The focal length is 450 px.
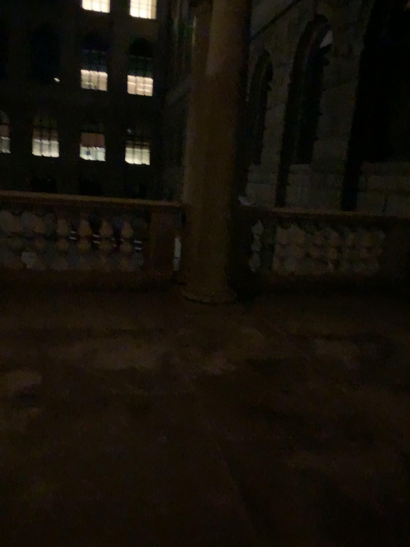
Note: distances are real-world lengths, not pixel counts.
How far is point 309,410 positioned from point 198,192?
2.51 metres

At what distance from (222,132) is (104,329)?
202 cm

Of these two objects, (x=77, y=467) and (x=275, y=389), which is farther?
(x=275, y=389)

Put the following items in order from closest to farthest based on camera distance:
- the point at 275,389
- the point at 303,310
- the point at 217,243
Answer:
the point at 275,389 → the point at 217,243 → the point at 303,310

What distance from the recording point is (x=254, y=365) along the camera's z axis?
325 centimetres

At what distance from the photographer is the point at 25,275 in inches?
187

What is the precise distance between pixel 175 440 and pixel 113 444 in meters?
0.31

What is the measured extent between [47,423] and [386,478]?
168cm

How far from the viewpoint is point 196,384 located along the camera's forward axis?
114 inches

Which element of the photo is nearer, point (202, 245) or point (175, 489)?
point (175, 489)

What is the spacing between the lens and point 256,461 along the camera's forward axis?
2.15 metres

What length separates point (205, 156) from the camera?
4.33 meters

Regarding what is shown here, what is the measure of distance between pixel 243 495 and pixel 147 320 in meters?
2.24

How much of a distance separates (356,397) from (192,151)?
2993 millimetres

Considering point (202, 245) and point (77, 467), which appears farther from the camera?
point (202, 245)

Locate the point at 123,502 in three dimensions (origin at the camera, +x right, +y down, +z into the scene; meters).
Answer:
(-0.32, 0.94, 1.81)

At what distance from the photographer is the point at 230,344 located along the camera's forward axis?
362 cm

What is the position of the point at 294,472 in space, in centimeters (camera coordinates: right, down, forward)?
(42, 95, 209)

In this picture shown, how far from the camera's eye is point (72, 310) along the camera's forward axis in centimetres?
412

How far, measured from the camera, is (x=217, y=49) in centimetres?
400

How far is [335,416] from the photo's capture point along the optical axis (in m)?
2.63

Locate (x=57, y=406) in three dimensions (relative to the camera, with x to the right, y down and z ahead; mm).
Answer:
(-805, 761, 2486)

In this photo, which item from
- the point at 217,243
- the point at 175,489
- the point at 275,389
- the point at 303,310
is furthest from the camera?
the point at 303,310
